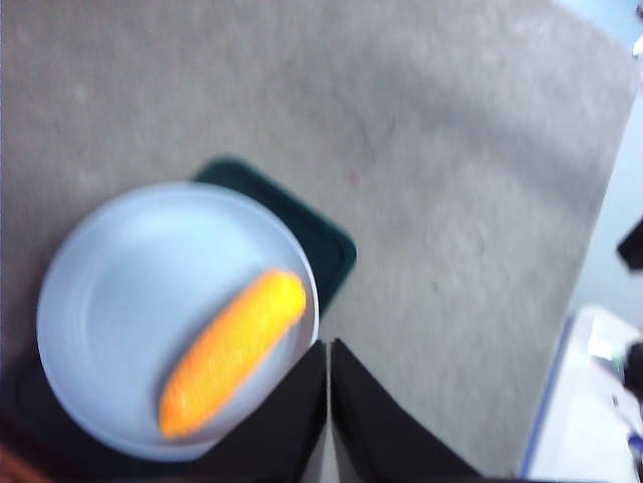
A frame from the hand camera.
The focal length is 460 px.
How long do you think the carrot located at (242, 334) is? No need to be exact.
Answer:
15 cm
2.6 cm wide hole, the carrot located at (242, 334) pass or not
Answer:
no
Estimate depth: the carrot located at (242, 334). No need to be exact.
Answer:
34 cm
